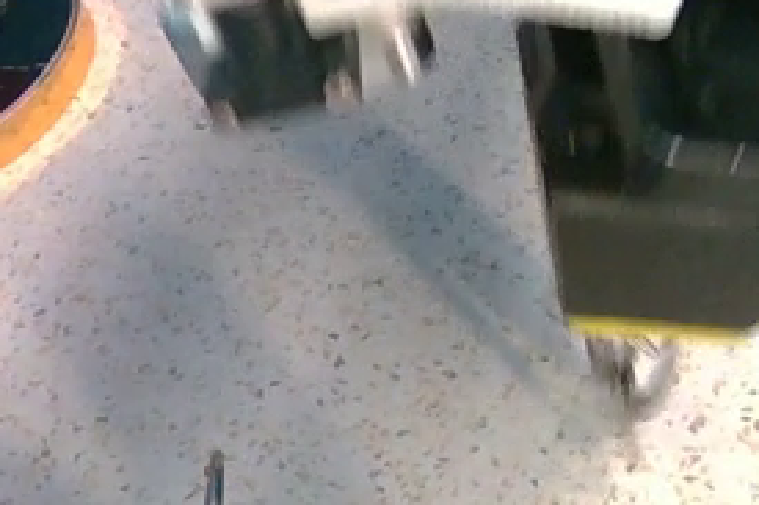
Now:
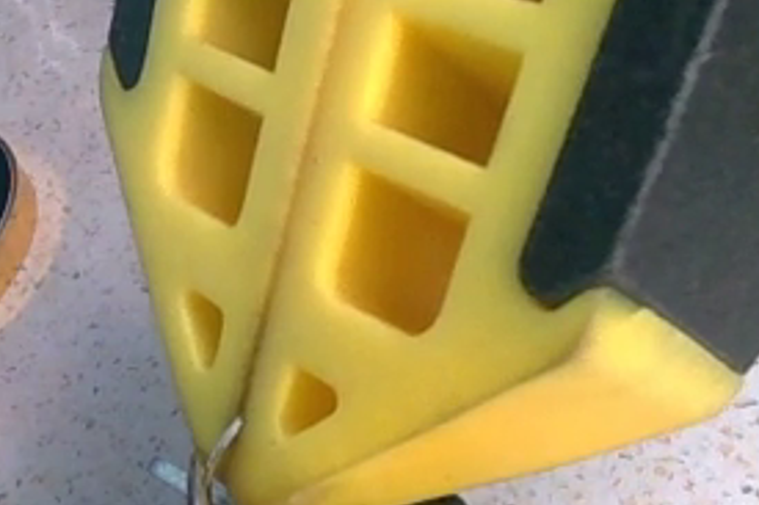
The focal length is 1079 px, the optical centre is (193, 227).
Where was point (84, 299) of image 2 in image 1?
[135, 132]
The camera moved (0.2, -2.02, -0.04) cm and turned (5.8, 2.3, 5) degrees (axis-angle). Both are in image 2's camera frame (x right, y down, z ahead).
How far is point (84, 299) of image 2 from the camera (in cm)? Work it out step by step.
Same point in image 1: (135, 132)
Lens distortion: small
Corrected for the turn = (135, 132) rotated by (-5.8, -2.3, -5) degrees = (88, 249)
Shift in y = 249 - 299 = -50 px
Pixels from centre = 249 - 227 = 22 px
Depth = (focal length * move down - pixels from centre * move ahead) / shift = (1079 * (-2.02) - 22 * (-0.04)) / (-50) = (-2179.58 - (-0.88)) / (-50) = -2178.7 / (-50) = 43.6 cm
